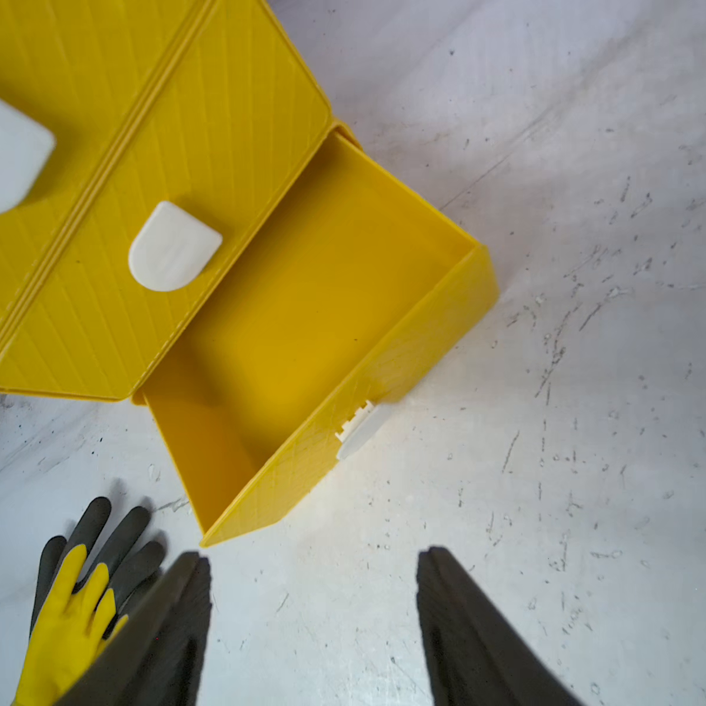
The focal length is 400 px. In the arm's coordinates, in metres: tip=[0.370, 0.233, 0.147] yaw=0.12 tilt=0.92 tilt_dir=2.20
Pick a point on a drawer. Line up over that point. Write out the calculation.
Drawer: at (235, 123)
Where the gripper would land: (450, 522)
Error right in the picture ≈ -0.040 m
Error up in the picture ≈ 0.149 m
Picture right, in the arm's axes = (cos(yaw), sin(yaw)) = (cos(0.12), sin(0.12)) = (0.993, 0.120)
Picture up, in the arm's axes = (-sin(yaw), cos(yaw)) = (-0.120, 0.993)
Move = error right × picture right + error up × picture up = -0.040 × (0.993, 0.120) + 0.149 × (-0.120, 0.993) = (-0.058, 0.143) m
Goal = tip + move = (0.370, 0.233) + (-0.058, 0.143) = (0.312, 0.376) m
Length of the move = √((-0.058)² + 0.143²) = 0.154 m
Lined up already (within 0.02 m)? 0.154 ≥ 0.02, so no
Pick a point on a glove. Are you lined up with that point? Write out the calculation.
Glove: at (82, 611)
Where the gripper would land: (450, 522)
Error right in the picture ≈ -0.269 m
Error up in the picture ≈ -0.071 m
Picture right, in the arm's axes = (cos(yaw), sin(yaw)) = (cos(0.12), sin(0.12)) = (0.993, 0.120)
Picture up, in the arm's axes = (-sin(yaw), cos(yaw)) = (-0.120, 0.993)
Move = error right × picture right + error up × picture up = -0.269 × (0.993, 0.120) + (-0.071) × (-0.120, 0.993) = (-0.259, -0.103) m
Goal = tip + move = (0.370, 0.233) + (-0.259, -0.103) = (0.111, 0.130) m
Length of the move = √((-0.259)² + (-0.103)²) = 0.279 m
Lined up (within 0.02 m)? 0.279 ≥ 0.02, so no
